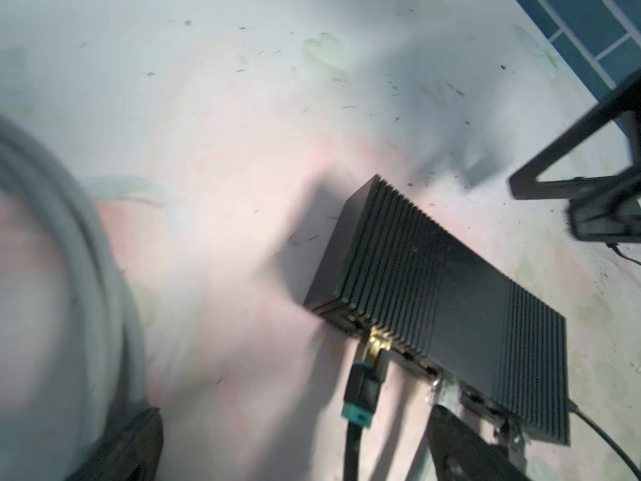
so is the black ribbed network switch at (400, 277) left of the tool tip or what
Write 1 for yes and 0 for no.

0

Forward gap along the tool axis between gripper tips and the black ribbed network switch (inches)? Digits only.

2

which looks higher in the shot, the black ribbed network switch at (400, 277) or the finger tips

the black ribbed network switch at (400, 277)

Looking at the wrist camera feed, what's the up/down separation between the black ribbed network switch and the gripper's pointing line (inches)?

1 up

